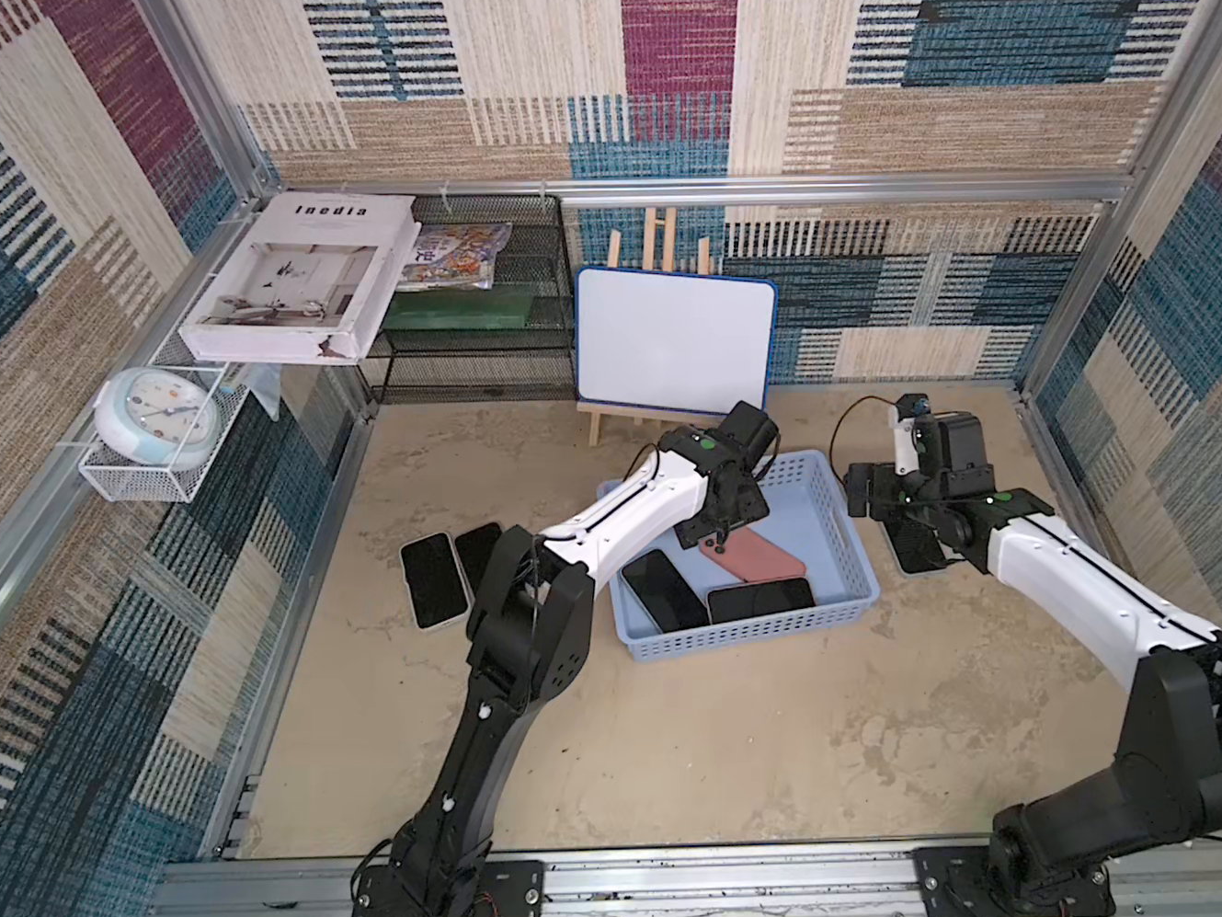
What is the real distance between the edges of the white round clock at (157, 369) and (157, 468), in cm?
10.7
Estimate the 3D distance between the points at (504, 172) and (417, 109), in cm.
12.6
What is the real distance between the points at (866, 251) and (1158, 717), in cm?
78.9
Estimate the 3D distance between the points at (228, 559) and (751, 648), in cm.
68.2
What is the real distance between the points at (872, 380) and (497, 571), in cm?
88.7
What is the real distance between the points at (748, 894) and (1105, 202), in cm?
100.7
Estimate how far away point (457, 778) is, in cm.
61.9
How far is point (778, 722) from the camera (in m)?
0.880
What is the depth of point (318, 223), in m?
0.835
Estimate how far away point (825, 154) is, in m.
0.941
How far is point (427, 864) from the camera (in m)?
0.636
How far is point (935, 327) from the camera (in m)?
1.180
